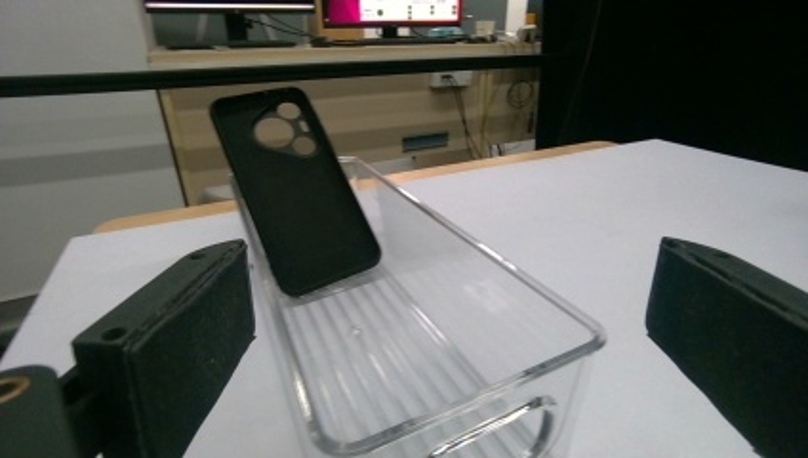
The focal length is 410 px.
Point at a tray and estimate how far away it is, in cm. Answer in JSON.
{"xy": [435, 348], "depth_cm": 24.0}
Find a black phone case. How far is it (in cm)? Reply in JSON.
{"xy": [313, 228], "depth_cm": 30.4}
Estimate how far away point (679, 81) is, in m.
1.286
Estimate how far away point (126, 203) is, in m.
1.262
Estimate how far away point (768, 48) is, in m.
1.047
